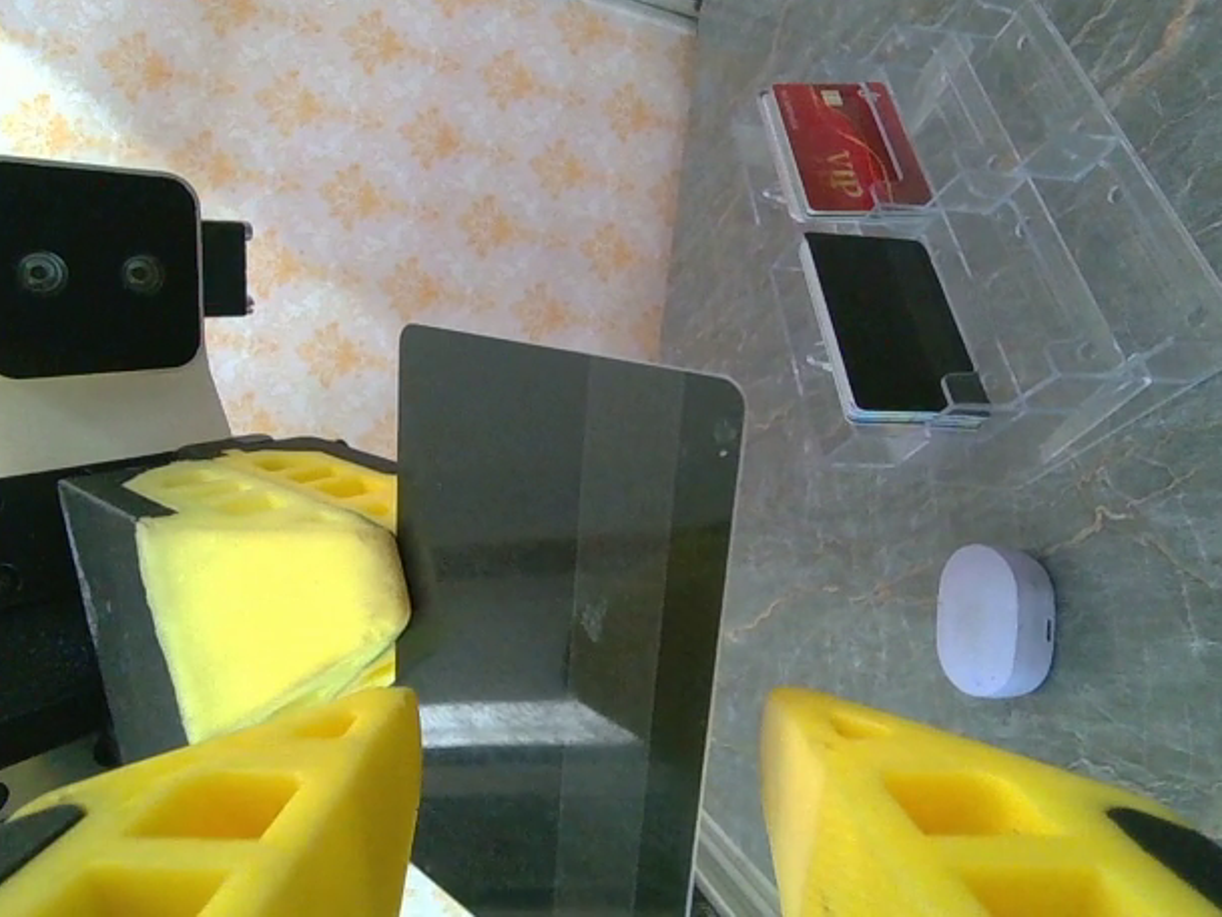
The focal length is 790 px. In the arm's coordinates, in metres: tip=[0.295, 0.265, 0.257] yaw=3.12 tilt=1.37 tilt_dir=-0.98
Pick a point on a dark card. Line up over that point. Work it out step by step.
Dark card: pixel (895, 326)
Where the gripper would land: (591, 723)
Error right in the picture ≈ -0.103 m, after correcting for the viewing angle (in raw pixels, the point is right of the landing spot)
Error up in the picture ≈ 0.161 m
Picture right, in the arm's axes = (cos(yaw), sin(yaw)) = (cos(3.12), sin(3.12)) = (-1.000, 0.022)
Picture up, in the arm's axes = (-sin(yaw), cos(yaw)) = (-0.022, -1.000)
Move = error right × picture right + error up × picture up = -0.103 × (-1.000, 0.022) + 0.161 × (-0.022, -1.000) = (0.099, -0.163) m
Goal = tip + move = (0.295, 0.265) + (0.099, -0.163) = (0.394, 0.102) m
Distance to move = √(0.099² + (-0.163)²) = 0.191 m
Lined up before the move (within 0.02 m)? 0.191 ≥ 0.02, so no
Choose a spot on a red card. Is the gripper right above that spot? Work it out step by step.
Red card: pixel (851, 145)
Where the gripper would land: (591, 723)
Error right in the picture ≈ -0.105 m, after correcting for the viewing angle (in raw pixels, the point is right of the landing spot)
Error up in the picture ≈ 0.258 m
Picture right, in the arm's axes = (cos(yaw), sin(yaw)) = (cos(3.12), sin(3.12)) = (-1.000, 0.022)
Picture up, in the arm's axes = (-sin(yaw), cos(yaw)) = (-0.022, -1.000)
Move = error right × picture right + error up × picture up = -0.105 × (-1.000, 0.022) + 0.258 × (-0.022, -1.000) = (0.099, -0.260) m
Goal = tip + move = (0.295, 0.265) + (0.099, -0.260) = (0.394, 0.005) m
Distance to move = √(0.099² + (-0.260)²) = 0.278 m
Lined up (within 0.02 m)? 0.278 ≥ 0.02, so no
